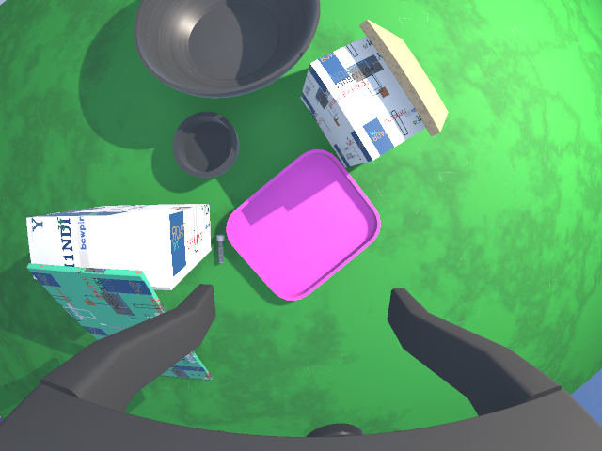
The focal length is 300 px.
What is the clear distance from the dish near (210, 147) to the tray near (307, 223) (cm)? 3
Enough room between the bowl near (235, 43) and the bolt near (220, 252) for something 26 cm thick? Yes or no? No
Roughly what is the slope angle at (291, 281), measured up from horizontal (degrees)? 0
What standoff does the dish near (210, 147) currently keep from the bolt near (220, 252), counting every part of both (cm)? 6
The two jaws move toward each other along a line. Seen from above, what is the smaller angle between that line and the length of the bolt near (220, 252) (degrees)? 89
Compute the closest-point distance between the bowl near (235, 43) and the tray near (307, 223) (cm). 7
